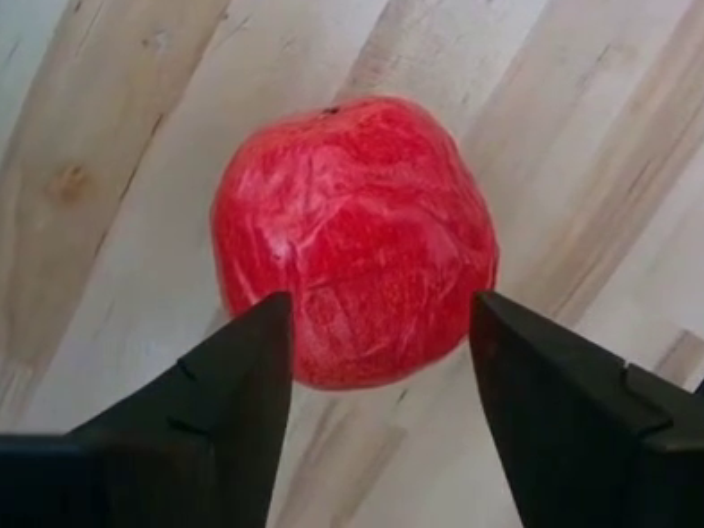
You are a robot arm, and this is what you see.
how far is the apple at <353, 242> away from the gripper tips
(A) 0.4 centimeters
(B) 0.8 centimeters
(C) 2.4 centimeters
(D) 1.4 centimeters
(C)
